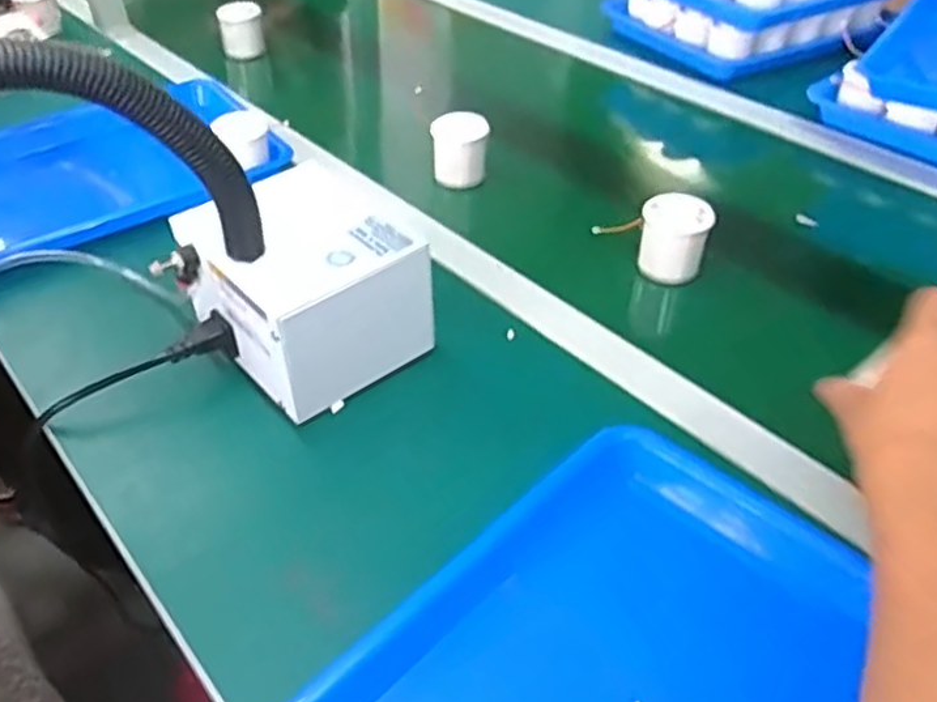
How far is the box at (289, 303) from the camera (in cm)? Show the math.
Edges: (264, 178), (353, 395)
Real size ≈ 18.1 cm
Size in the image = √((353 − 264)² + (395 − 178)²) = 235 px
Focal length ≈ 830 px
Depth = focal length × real size / size in the image = 830 × 18.1 / 235 = 63.9 cm
